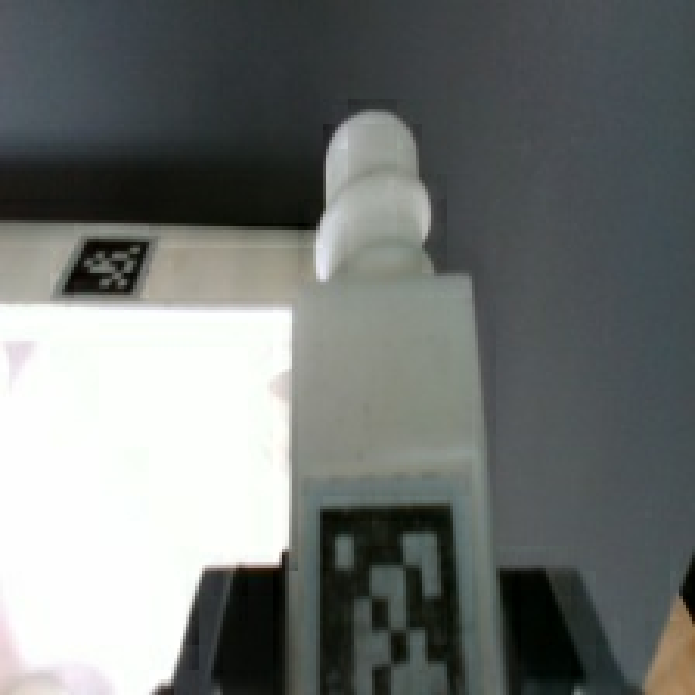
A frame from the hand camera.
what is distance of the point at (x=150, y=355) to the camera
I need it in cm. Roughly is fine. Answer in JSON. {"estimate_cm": 18}
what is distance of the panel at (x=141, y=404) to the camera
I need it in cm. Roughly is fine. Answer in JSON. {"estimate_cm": 18}
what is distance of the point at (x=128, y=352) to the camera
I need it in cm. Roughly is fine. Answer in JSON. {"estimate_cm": 17}
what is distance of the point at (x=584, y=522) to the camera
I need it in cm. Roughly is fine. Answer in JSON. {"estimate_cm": 23}
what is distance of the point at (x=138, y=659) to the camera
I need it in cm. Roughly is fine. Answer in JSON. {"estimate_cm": 22}
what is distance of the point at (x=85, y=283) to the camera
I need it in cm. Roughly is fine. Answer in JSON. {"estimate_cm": 15}
